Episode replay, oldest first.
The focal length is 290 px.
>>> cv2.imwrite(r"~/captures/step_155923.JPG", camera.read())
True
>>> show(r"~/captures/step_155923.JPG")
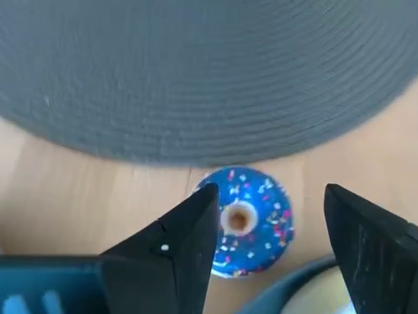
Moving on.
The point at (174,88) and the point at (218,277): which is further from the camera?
the point at (174,88)
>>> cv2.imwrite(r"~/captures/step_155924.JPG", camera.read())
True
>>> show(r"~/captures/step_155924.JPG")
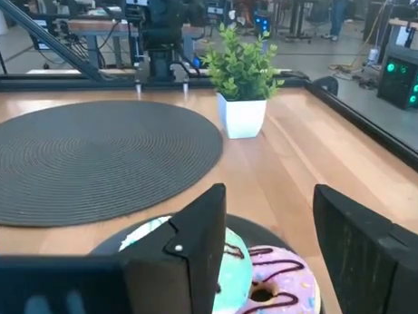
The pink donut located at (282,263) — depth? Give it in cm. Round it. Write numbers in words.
twenty-two centimetres
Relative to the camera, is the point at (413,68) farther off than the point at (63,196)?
yep
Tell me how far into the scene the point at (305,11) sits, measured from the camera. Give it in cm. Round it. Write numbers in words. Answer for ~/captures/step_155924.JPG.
three hundred eighty-four centimetres
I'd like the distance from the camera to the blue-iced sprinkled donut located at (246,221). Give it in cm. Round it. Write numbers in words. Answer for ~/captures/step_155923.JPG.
twelve centimetres
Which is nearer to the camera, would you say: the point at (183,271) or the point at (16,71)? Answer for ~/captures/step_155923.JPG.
the point at (183,271)
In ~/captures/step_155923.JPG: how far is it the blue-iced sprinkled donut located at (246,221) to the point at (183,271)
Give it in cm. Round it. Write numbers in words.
five centimetres
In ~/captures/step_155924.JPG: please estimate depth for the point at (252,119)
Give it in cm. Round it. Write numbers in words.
forty-seven centimetres
